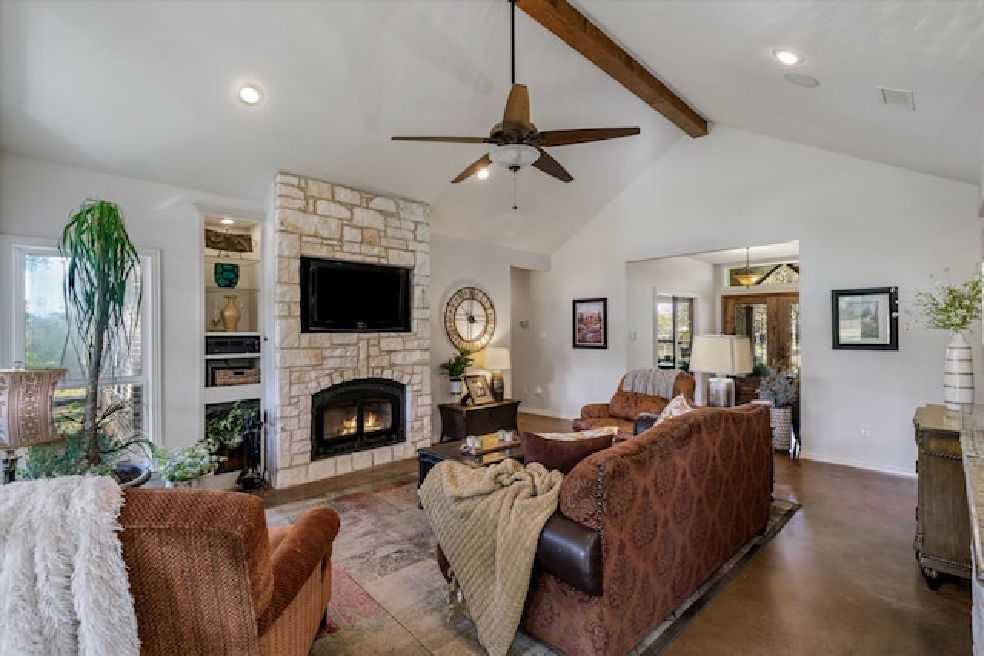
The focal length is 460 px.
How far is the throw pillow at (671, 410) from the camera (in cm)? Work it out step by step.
Edges: (653, 424), (693, 407)
Real size ~ 33.3 cm
Size in pixels = sqrt((693 - 653)**2 + (424 - 407)**2) = 43 px
Depth = focal length * real size / size in pixels = 460 * 33.3 / 43 = 356.2 cm
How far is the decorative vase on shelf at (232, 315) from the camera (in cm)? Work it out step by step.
Edges: (230, 294), (230, 331)
Real size ~ 36.9 cm
Size in pixels = 331 - 294 = 37 px
Depth = focal length * real size / size in pixels = 460 * 36.9 / 37 = 458.8 cm
